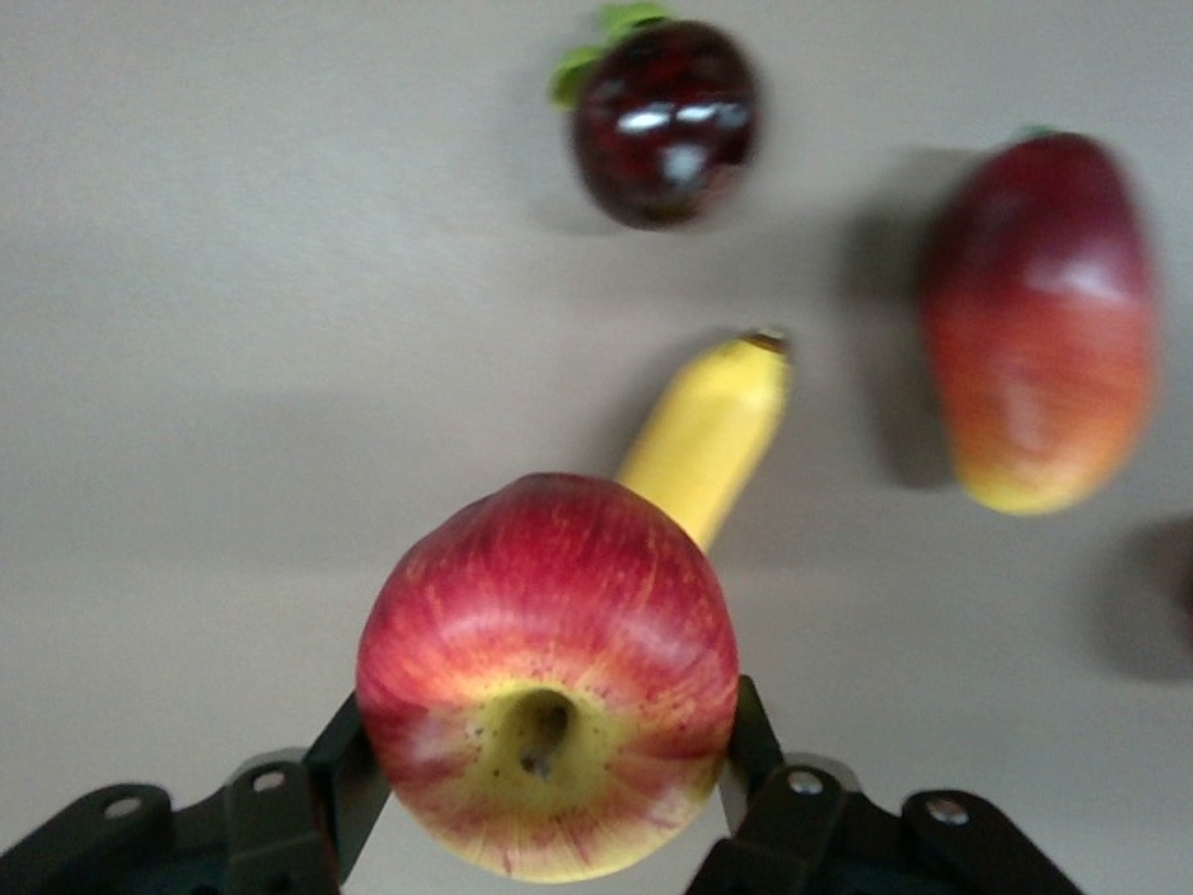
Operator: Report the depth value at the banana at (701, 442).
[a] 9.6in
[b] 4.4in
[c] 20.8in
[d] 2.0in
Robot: [a] 9.6in
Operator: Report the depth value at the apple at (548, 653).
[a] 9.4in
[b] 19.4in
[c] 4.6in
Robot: [c] 4.6in
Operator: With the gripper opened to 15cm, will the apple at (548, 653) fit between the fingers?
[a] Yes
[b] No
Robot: [a] Yes
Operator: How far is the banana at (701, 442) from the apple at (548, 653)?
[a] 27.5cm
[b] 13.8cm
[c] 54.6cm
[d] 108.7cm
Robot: [b] 13.8cm
